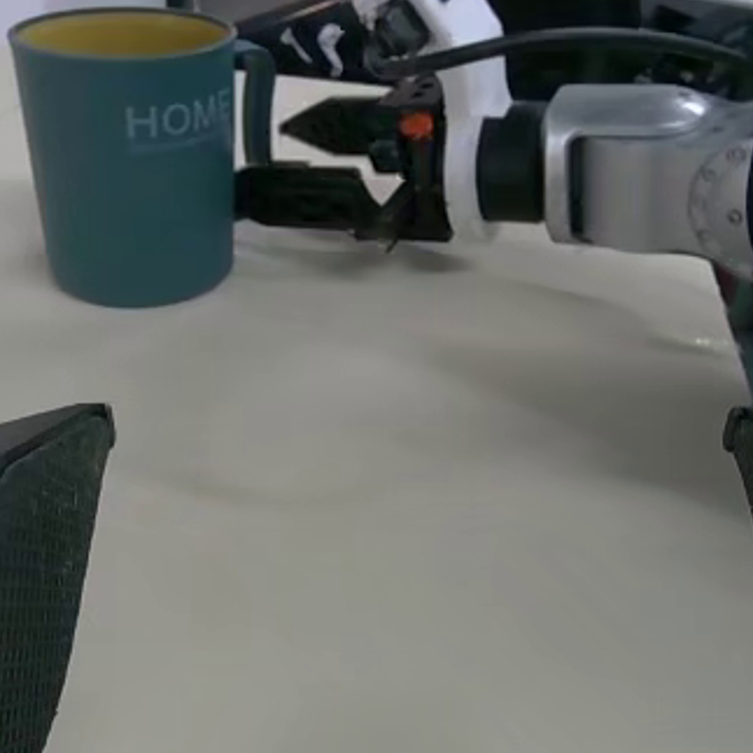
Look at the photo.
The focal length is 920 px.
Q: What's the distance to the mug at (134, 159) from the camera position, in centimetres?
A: It's 33.2 centimetres away.
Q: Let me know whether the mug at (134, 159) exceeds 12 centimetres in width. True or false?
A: false
